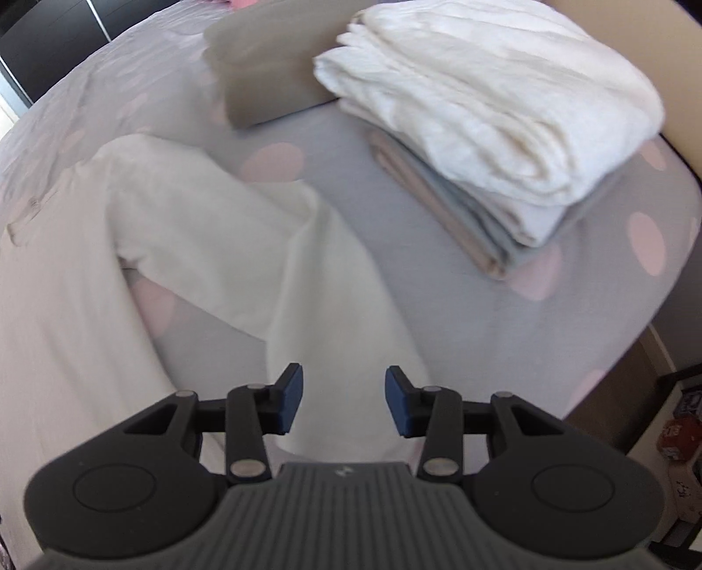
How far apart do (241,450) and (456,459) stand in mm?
45

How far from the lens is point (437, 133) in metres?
0.19

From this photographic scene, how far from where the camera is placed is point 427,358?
9.12 inches

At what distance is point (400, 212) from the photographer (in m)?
0.28

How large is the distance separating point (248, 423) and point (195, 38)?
0.87 m

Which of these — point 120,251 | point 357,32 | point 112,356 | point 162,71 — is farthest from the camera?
point 162,71

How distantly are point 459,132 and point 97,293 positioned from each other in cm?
36.7

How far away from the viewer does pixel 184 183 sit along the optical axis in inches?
12.80

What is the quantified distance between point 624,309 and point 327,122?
36.8 centimetres

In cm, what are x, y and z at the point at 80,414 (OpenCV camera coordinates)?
(-26.2, 11.6, 22.8)

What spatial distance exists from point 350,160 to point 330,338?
0.18 meters

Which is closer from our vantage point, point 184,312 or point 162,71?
point 184,312

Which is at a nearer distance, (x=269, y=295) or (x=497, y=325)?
(x=497, y=325)

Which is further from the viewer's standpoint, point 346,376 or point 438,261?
point 438,261

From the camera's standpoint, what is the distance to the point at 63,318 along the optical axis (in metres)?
0.27

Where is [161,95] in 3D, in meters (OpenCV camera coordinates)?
(-0.328, -0.355, 0.434)

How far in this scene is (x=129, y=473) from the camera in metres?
0.05

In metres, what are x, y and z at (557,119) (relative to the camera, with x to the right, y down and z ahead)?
(0.113, -0.095, 0.131)

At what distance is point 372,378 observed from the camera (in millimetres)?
229

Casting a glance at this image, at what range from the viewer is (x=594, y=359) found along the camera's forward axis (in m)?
0.21

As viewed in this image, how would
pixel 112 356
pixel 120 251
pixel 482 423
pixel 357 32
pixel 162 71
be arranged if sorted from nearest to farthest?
1. pixel 482 423
2. pixel 357 32
3. pixel 112 356
4. pixel 120 251
5. pixel 162 71

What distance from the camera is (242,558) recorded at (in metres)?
0.03

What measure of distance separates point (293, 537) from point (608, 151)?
8.85 inches
